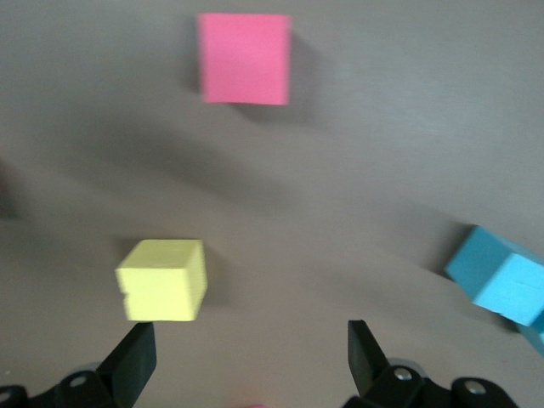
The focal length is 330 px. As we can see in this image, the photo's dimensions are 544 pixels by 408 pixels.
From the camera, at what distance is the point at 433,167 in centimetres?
31.3

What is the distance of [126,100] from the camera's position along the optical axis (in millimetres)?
298

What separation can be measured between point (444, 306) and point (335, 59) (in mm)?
291

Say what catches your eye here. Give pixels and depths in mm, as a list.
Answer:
- teal block (501,276): 293 mm
- red block (244,58): 232 mm
- yellow block (163,278): 295 mm

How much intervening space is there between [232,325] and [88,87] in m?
0.290

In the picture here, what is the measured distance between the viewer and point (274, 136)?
307mm

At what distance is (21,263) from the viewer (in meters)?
0.359

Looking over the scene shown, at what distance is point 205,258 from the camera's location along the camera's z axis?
0.355 metres

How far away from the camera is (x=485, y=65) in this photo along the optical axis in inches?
11.04

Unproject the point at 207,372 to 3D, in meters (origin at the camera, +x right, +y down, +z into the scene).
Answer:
(-0.083, 0.211, 0.412)

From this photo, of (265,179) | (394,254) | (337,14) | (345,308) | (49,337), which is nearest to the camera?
(337,14)

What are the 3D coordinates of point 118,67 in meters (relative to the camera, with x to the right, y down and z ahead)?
(-0.137, -0.122, 0.288)

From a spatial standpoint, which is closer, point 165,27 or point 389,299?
point 165,27

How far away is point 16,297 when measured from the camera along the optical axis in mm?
376

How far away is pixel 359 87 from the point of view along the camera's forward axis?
29.0 centimetres

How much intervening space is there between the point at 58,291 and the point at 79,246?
0.069 metres

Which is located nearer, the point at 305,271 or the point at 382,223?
the point at 382,223

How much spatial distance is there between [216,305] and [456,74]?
0.334 meters
